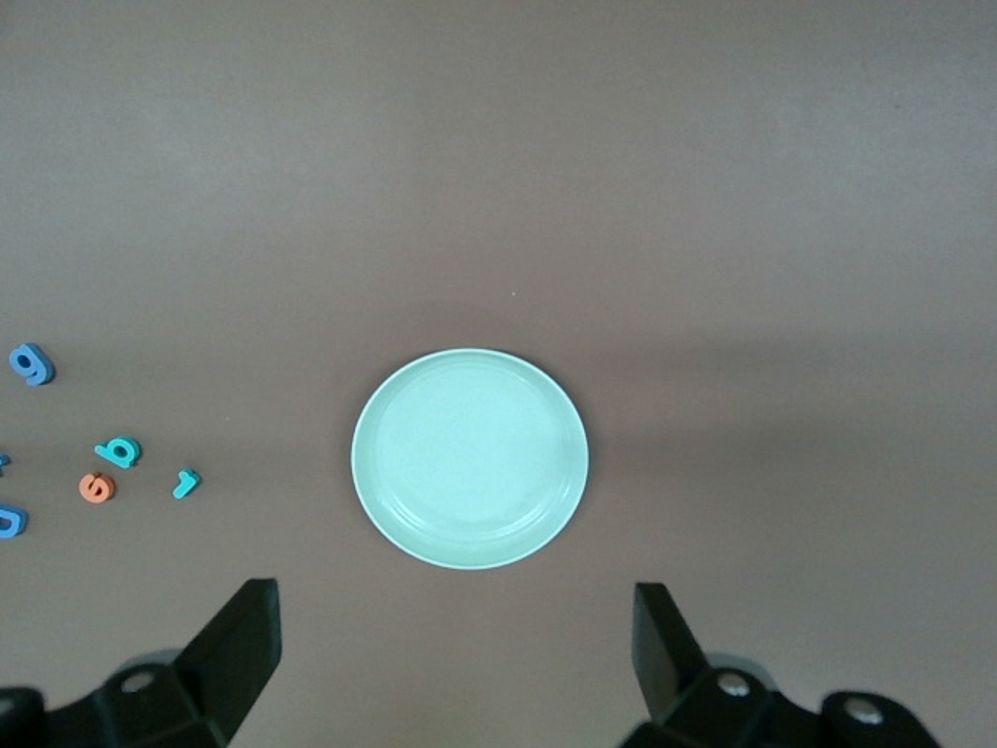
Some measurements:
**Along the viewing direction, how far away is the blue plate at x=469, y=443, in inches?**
20.6 inches

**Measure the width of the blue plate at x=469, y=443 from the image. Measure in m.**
0.197 meters

